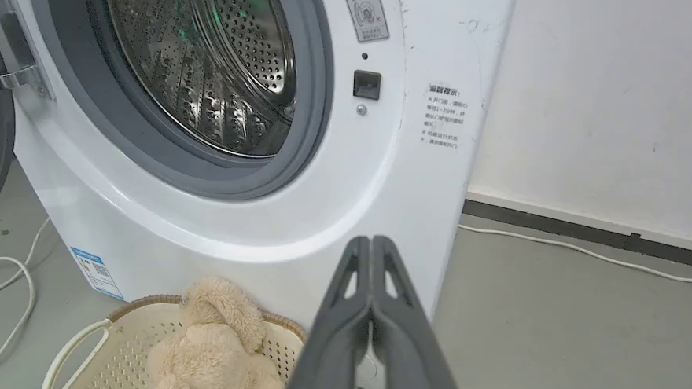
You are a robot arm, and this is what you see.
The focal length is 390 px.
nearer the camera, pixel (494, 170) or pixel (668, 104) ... Pixel (668, 104).
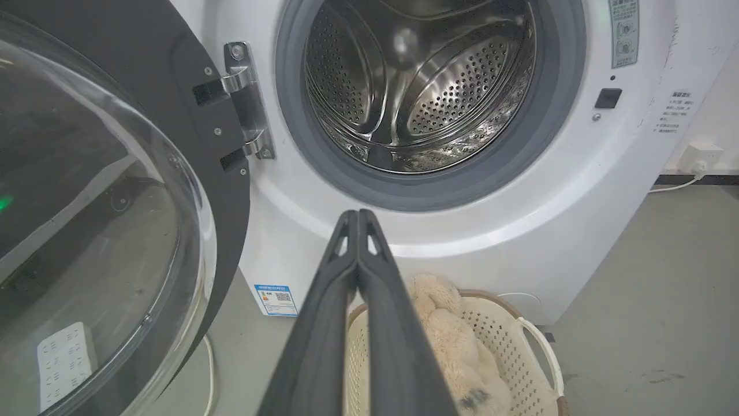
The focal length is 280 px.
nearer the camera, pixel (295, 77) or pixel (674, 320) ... Pixel (295, 77).
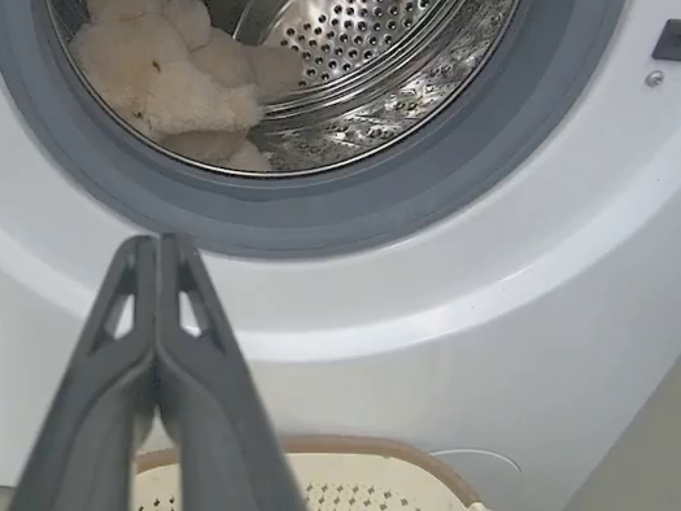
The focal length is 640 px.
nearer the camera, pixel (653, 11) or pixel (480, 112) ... Pixel (653, 11).
